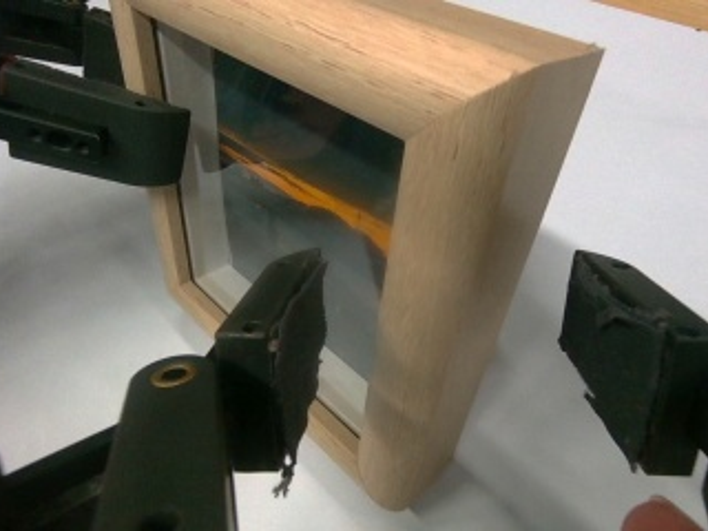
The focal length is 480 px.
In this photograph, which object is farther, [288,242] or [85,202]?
[85,202]

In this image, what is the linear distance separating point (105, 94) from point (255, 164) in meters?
0.04

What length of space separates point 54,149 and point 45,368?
110mm

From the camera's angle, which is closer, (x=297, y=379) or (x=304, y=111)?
(x=297, y=379)

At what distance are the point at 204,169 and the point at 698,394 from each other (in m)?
0.13

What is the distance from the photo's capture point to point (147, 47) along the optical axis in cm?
11.5

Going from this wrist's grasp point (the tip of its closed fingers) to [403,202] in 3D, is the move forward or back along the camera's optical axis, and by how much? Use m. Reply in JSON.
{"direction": "back", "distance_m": 0.035}

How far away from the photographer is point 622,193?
189 millimetres

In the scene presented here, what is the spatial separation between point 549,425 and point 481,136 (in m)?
0.12

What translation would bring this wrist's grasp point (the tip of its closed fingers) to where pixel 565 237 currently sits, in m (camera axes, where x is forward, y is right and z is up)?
(0.072, 0.065, 0.017)

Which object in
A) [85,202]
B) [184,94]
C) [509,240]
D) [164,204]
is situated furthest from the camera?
[85,202]

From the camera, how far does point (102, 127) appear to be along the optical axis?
0.13 meters

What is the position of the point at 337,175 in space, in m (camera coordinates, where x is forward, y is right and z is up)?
(0.110, -0.003, 0.020)

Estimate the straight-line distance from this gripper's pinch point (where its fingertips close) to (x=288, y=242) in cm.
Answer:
3.8

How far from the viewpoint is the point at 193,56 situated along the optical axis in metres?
0.11

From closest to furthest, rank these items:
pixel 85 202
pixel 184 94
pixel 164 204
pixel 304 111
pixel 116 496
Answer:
1. pixel 116 496
2. pixel 304 111
3. pixel 184 94
4. pixel 164 204
5. pixel 85 202

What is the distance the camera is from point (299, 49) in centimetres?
6.8

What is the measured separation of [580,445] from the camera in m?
0.14

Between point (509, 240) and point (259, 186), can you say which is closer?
point (509, 240)

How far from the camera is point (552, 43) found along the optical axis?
7.0 cm

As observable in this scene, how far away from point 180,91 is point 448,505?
137 millimetres

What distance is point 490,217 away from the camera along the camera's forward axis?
0.238 ft

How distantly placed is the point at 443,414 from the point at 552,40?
0.226ft

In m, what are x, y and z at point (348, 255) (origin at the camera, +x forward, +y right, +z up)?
(0.095, -0.001, 0.002)

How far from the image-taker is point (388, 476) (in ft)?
0.38

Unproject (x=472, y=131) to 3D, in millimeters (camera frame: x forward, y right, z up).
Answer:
(63, 16, 18)

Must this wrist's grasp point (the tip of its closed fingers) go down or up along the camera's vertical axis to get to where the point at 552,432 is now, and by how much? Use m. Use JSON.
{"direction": "down", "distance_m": 0.045}
